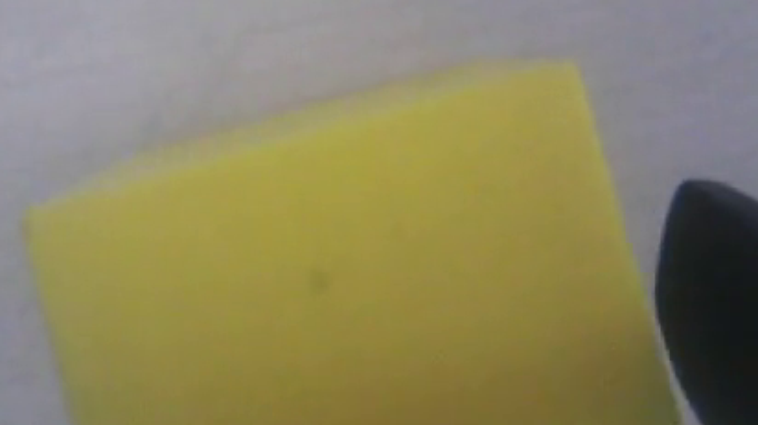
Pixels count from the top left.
[INFO] side shift to align with the yellow cube @ x=352, y=332 (centimeters): right: 0.6
[INFO] the yellow cube @ x=352, y=332 z distance from camera (centimeters): 9.2
